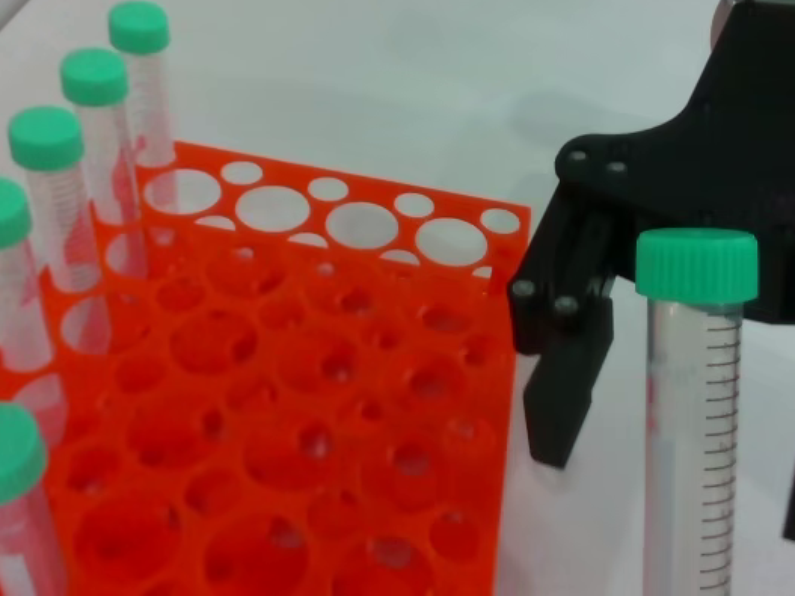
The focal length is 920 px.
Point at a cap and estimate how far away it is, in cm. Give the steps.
Pixel: (11, 448)
Edges: (11, 403), (11, 501)
Apparent size = 501 - 403 = 98 px
Physical size ≈ 2.2 cm
Depth = focal length · physical size / apparent size = 920 · 2.2 / 98 = 20.7 cm
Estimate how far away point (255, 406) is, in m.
0.307
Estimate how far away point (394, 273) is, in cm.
35.7
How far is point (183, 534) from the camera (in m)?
0.268
